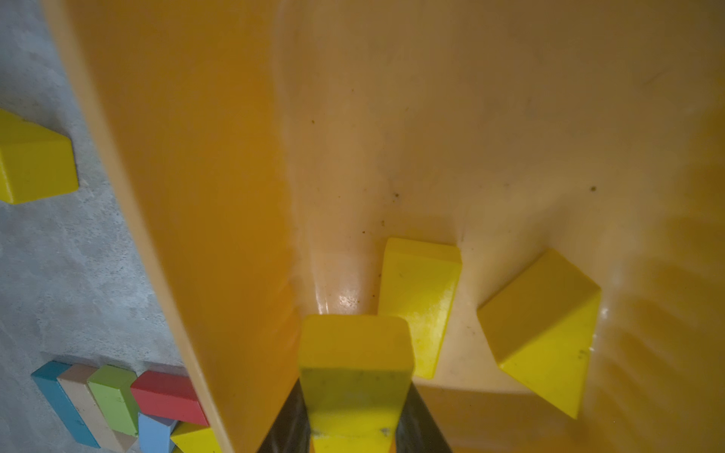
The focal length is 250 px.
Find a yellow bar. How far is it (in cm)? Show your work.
Location: (418, 302)
Opposite edges: (379, 301), (449, 314)
Size in pixels = √((449 - 379)² + (314 - 301)²) = 71 px
Actual size ≈ 3.0 cm
Distance from the camera = focal length · actual size / size in pixels = 250 · 3.0 / 71 = 10.6 cm
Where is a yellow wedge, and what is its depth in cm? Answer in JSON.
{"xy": [545, 325], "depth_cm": 9.0}
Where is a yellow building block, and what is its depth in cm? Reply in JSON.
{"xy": [353, 353], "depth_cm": 7.0}
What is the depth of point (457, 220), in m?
0.107
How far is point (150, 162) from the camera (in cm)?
6.5
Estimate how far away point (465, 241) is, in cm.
11.0
